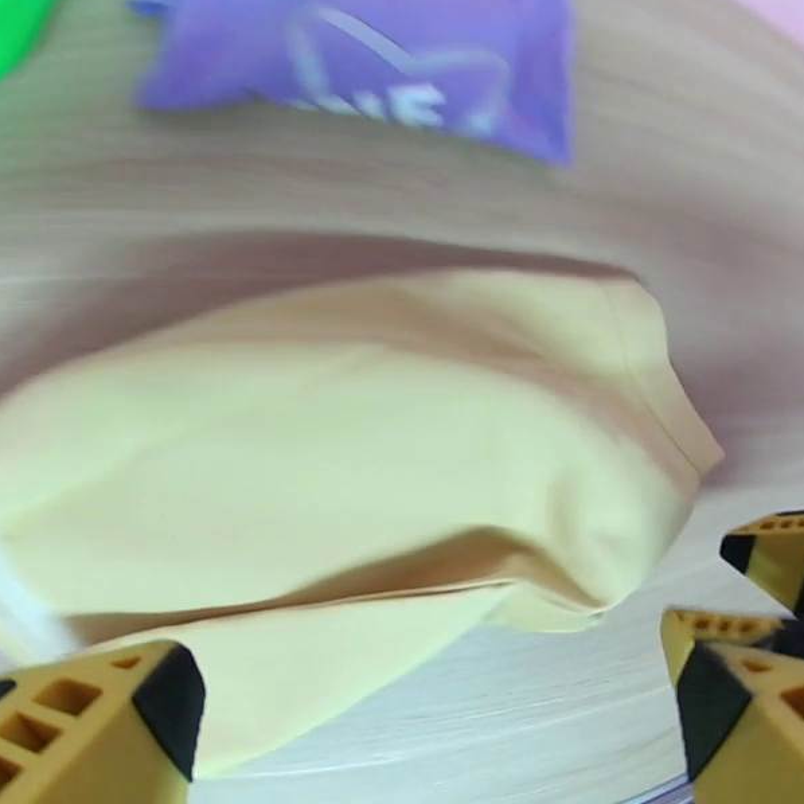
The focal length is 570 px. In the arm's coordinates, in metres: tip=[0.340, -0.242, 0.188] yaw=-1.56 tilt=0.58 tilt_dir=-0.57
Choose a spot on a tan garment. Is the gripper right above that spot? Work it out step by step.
Tan garment: pixel (304, 484)
Going straight down, the gripper lands at: (322, 529)
Gap right in the image ≈ -0.007 m
Gap up in the image ≈ 0.018 m
Image right, in the arm's axes = (cos(yaw), sin(yaw)) = (cos(-1.56), sin(-1.56)) = (0.011, -1.000)
Image up, in the arm's axes = (-sin(yaw), cos(yaw)) = (1.000, 0.011)
Move = gap right × image right + gap up × image up = -0.007 × (0.011, -1.000) + 0.018 × (1.000, 0.011) = (0.018, 0.007) m
New position = tip + move = (0.340, -0.242) + (0.018, 0.007) = (0.358, -0.235) m
Length of the move = √(0.018² + 0.007²) = 0.019 m
Lined up (within 0.02 m)? 0.019 < 0.02, so yes
